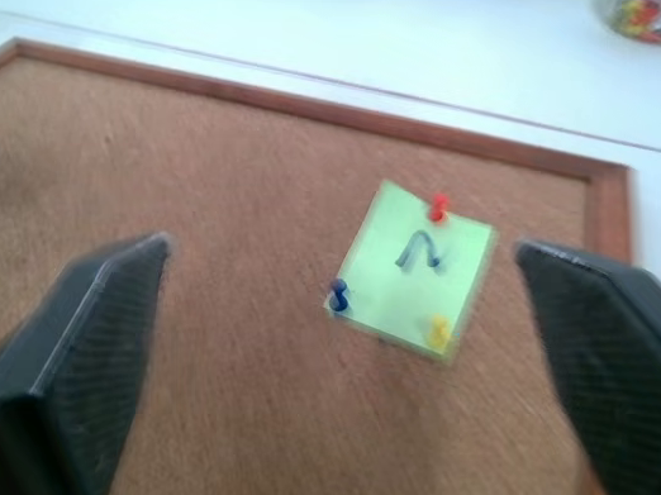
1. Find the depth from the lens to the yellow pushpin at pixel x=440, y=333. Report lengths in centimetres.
The yellow pushpin at pixel x=440, y=333 sits about 19.2 cm away.
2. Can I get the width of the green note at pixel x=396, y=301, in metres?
The green note at pixel x=396, y=301: about 0.054 m.
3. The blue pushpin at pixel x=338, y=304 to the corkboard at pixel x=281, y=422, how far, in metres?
Roughly 0.052 m.
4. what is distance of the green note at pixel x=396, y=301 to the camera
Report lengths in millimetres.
Roughly 203 mm.
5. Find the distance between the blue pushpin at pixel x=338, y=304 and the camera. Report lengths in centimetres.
It's roughly 20.2 cm from the lens.
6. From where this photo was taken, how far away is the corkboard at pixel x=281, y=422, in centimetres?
Its depth is about 17.2 cm.
